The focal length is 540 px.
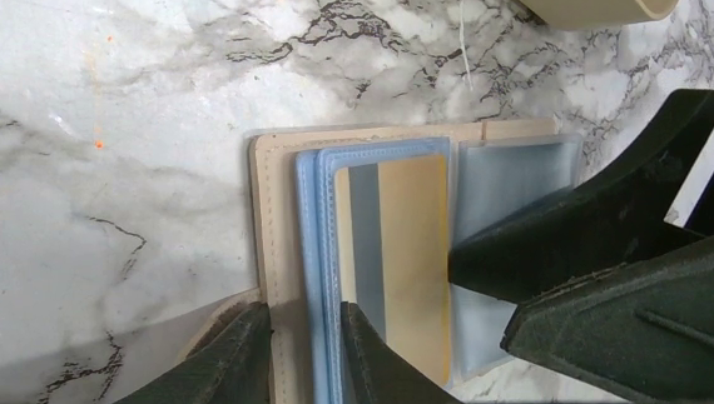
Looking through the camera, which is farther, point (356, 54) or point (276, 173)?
point (356, 54)

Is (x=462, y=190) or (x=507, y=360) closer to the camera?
(x=462, y=190)

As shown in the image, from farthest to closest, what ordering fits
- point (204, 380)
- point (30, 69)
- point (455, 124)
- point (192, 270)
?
point (455, 124)
point (192, 270)
point (30, 69)
point (204, 380)

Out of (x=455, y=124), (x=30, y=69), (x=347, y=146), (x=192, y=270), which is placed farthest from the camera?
(x=455, y=124)

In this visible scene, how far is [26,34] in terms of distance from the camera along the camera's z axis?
107mm

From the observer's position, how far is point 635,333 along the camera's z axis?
150 mm

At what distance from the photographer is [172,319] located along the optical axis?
0.132m

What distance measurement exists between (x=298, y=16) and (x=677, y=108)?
0.156 meters

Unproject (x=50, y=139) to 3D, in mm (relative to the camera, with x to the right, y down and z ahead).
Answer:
(-64, -13, 111)

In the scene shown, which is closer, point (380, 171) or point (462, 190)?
point (380, 171)

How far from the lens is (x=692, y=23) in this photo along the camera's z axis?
39.1cm

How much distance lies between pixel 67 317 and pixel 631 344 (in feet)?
0.476

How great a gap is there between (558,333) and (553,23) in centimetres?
14.3

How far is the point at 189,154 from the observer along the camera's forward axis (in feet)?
0.437

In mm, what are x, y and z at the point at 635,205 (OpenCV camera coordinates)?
(106, 2, 212)

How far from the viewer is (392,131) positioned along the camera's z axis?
184 millimetres

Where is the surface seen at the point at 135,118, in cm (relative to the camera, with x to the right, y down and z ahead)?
(-5.1, -1.9, 12.3)

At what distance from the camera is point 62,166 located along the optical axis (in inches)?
4.42

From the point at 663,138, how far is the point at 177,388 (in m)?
0.202

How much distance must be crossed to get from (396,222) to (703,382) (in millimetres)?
99

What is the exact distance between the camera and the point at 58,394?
0.372 feet

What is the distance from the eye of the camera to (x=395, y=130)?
0.184m

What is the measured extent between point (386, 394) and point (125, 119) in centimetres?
8.5
